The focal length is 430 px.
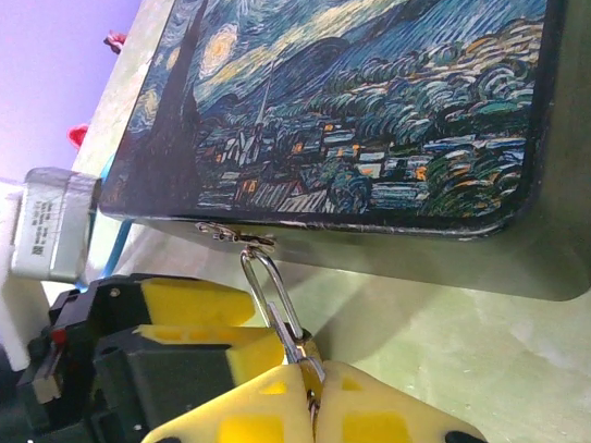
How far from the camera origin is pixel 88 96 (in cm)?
70.5

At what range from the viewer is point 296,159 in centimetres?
14.4

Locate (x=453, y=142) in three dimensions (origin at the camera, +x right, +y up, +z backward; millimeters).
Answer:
(39, 20, -104)

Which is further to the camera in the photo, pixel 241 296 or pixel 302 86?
pixel 241 296

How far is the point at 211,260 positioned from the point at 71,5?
1.972 feet

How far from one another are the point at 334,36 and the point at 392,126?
0.053 m

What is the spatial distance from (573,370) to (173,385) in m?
0.140

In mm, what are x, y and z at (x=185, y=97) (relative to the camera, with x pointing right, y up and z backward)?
(-58, 65, -224)

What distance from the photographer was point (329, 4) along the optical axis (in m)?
0.160

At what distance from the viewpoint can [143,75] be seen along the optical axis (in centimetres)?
54.5

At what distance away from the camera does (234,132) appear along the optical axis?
0.586 feet

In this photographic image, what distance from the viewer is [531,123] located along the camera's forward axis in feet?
0.302

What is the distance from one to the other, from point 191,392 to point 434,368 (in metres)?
0.098

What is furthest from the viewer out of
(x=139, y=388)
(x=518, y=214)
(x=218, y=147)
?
(x=218, y=147)

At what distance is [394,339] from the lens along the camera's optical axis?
0.191 metres

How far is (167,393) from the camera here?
6.07 inches

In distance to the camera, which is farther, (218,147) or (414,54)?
(218,147)

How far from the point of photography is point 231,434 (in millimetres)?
72

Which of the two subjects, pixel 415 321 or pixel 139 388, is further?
pixel 415 321

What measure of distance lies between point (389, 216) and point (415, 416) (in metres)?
0.054

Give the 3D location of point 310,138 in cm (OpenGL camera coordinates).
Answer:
(0.5, 2.8, -14.3)

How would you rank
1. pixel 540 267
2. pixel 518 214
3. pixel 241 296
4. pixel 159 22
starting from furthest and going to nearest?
pixel 159 22, pixel 241 296, pixel 540 267, pixel 518 214

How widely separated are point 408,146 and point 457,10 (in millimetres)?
42
